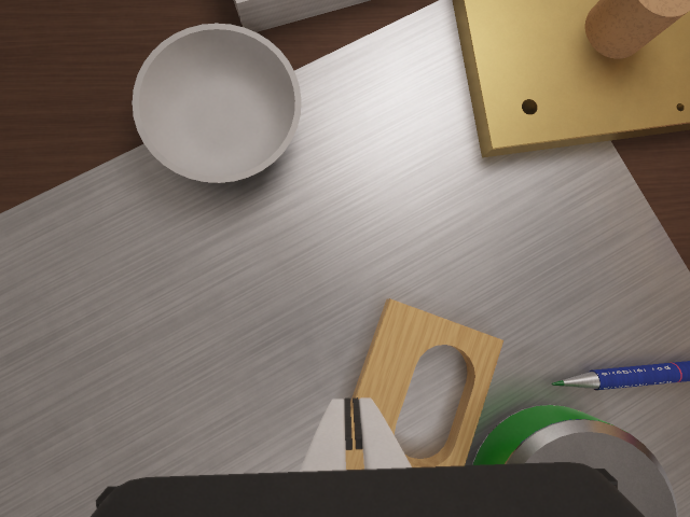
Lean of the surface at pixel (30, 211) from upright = 90 deg
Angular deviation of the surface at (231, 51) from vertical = 37 deg
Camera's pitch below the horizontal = 83 deg
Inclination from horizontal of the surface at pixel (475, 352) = 1 deg
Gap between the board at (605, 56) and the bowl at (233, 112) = 93 mm
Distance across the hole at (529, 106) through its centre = 9 mm
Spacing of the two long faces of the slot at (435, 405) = 30 mm
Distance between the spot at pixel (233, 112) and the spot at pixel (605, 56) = 199 mm
